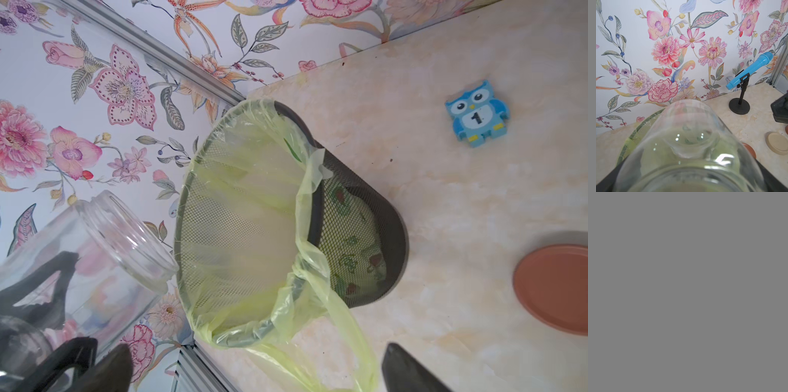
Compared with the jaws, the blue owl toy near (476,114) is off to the right.
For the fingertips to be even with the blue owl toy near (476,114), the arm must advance 0.287 meters.
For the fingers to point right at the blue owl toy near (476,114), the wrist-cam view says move up.
